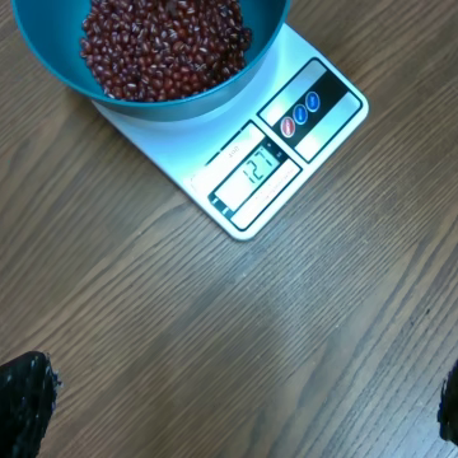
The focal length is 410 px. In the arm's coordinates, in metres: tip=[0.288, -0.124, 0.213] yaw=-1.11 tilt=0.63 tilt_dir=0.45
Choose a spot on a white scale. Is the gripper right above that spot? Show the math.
White scale: pixel (242, 153)
Spot straight below the gripper: (252, 325)
Error right in the picture ~ -0.009 m
Error up in the picture ~ 0.128 m
Picture right, in the arm's axes = (cos(yaw), sin(yaw)) = (cos(-1.11), sin(-1.11)) = (0.445, -0.896)
Picture up, in the arm's axes = (-sin(yaw), cos(yaw)) = (0.896, 0.445)
Move = error right * picture right + error up * picture up = -0.009 * (0.445, -0.896) + 0.128 * (0.896, 0.445) = (0.111, 0.065) m
Target = tip + move = (0.288, -0.124) + (0.111, 0.065) = (0.399, -0.059) m
Distance to move = sqrt(0.111**2 + 0.065**2) = 0.129 m
Lined up (within 0.02 m)? 0.129 >= 0.02, so no
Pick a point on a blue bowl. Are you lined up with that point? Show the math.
Blue bowl: pixel (55, 31)
Spot straight below the gripper: (252, 325)
Error right in the picture ~ -0.132 m
Error up in the picture ~ 0.191 m
Picture right, in the arm's axes = (cos(yaw), sin(yaw)) = (cos(-1.11), sin(-1.11)) = (0.445, -0.896)
Picture up, in the arm's axes = (-sin(yaw), cos(yaw)) = (0.896, 0.445)
Move = error right * picture right + error up * picture up = -0.132 * (0.445, -0.896) + 0.191 * (0.896, 0.445) = (0.112, 0.203) m
Target = tip + move = (0.288, -0.124) + (0.112, 0.203) = (0.400, 0.079) m
Distance to move = sqrt(0.112**2 + 0.203**2) = 0.232 m
Lined up (within 0.02 m)? 0.232 >= 0.02, so no
